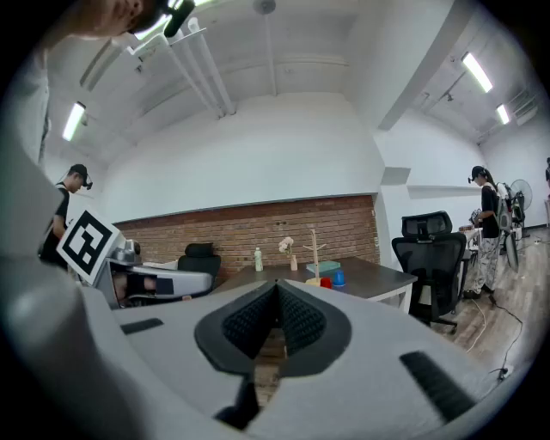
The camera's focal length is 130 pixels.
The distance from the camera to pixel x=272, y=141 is 1.4 metres.
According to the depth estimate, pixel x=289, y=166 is 1.3 metres from the camera.
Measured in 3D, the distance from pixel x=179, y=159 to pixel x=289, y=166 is 1.6 metres.
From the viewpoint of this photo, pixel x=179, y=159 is 1.5 metres away.
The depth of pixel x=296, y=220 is 1.4 metres.
